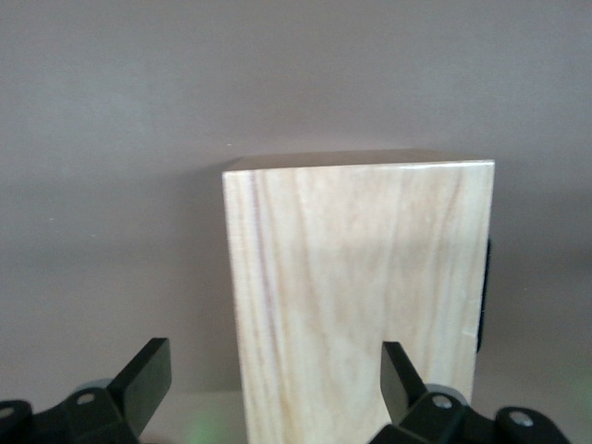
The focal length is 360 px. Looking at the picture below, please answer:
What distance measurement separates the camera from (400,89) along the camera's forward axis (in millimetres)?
519

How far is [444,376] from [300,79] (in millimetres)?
427

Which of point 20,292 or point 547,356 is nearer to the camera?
point 20,292

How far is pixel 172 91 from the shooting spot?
19.99 inches

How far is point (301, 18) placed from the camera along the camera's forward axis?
1.609 feet

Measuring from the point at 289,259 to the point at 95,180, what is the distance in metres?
0.361

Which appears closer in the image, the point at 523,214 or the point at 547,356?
the point at 523,214

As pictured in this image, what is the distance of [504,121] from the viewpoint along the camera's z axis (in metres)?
0.536

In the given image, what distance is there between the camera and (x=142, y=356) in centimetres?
13.0

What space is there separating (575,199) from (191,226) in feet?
2.014

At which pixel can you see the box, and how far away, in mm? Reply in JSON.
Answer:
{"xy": [356, 295], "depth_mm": 369}

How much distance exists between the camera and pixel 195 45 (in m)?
0.494

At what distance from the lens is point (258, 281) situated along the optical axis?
362 mm

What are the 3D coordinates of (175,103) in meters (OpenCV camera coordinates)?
(-0.177, -0.176, 0.512)

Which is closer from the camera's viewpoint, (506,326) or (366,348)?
(366,348)

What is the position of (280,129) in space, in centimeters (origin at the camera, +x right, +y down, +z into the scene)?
(-2.7, -14.2, 52.7)

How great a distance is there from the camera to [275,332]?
37.7 centimetres

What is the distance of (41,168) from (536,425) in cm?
63.8
